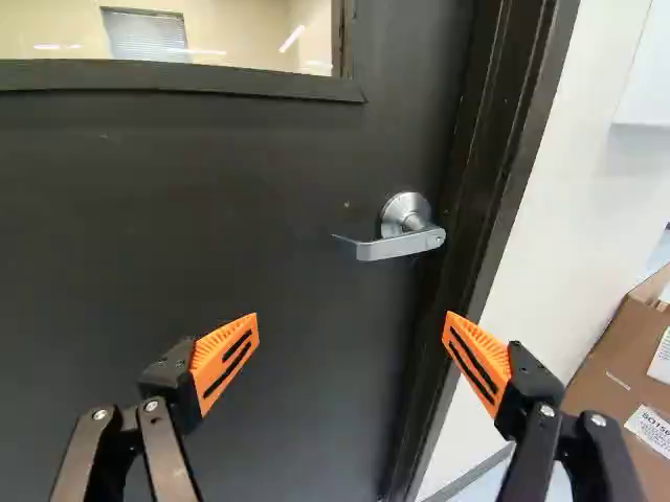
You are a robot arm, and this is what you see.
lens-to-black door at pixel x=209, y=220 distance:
0.265 m
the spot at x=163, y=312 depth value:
0.285 m
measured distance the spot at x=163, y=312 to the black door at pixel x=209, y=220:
0.122 m
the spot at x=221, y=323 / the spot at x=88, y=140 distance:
0.221 m
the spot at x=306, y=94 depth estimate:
0.244 m
